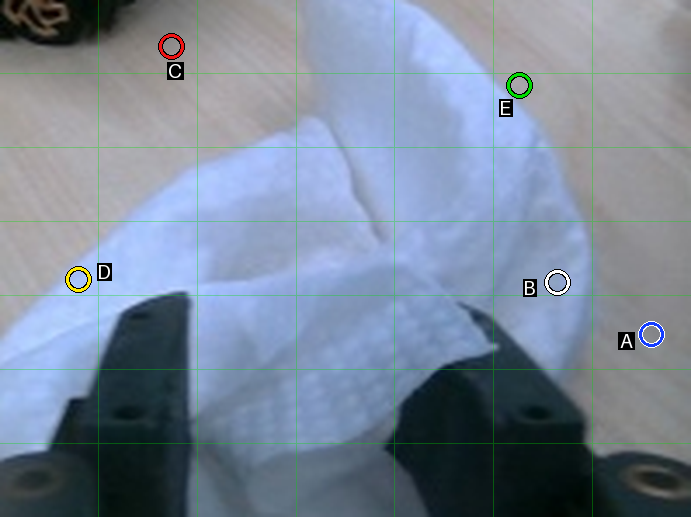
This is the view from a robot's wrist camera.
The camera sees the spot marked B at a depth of 10.9cm.
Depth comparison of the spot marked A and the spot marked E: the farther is the spot marked E.
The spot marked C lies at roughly 17.2cm from the camera.
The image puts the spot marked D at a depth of 11.1cm.
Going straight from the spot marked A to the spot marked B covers 3.1cm.
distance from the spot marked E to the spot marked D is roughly 10.0cm
